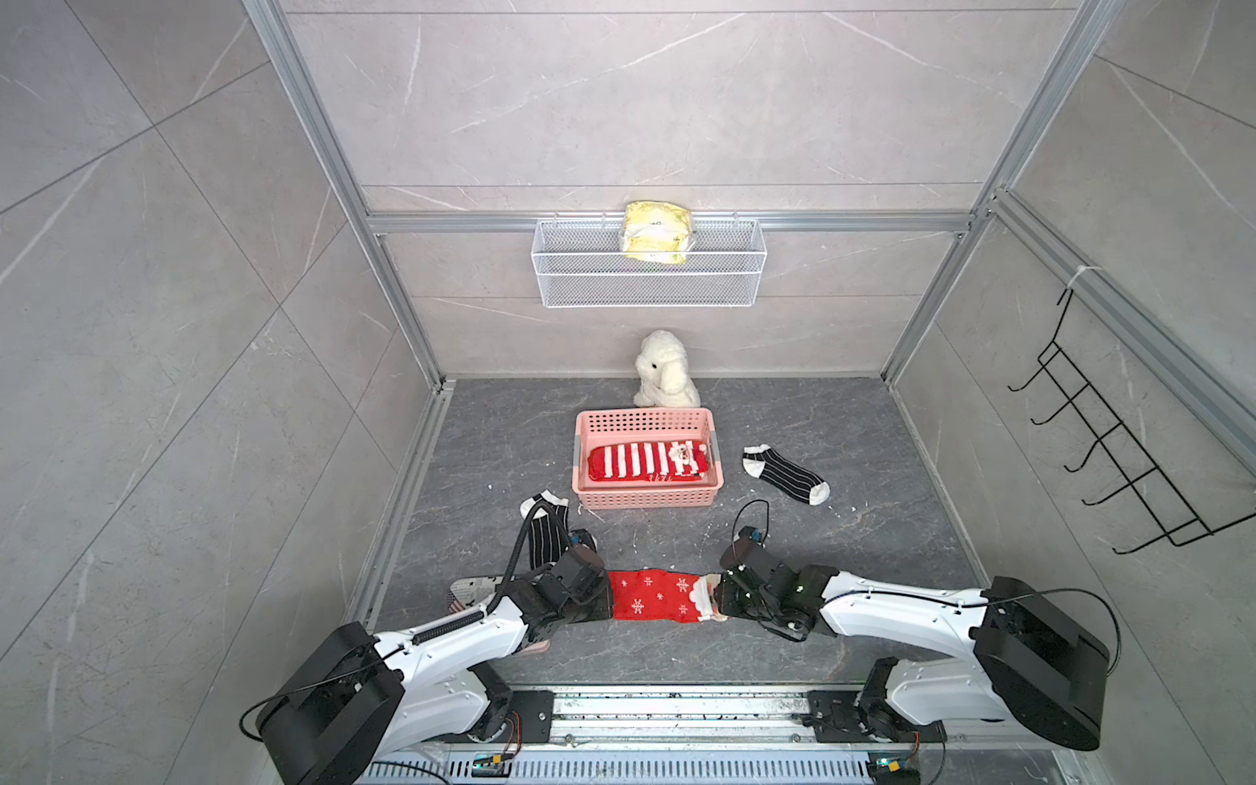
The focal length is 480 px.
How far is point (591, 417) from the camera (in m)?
1.057
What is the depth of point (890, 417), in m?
1.153
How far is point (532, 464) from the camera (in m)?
1.070
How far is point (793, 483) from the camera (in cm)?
102.5
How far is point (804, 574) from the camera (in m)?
0.651
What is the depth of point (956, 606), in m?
0.484
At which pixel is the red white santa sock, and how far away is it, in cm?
(647, 461), 102.2 cm
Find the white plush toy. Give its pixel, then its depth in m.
(661, 365), 0.995 m
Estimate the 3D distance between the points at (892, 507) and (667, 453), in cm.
48.2
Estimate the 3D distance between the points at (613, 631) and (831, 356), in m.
0.850
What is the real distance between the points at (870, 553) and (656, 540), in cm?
41.8
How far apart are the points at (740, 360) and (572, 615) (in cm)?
77.0
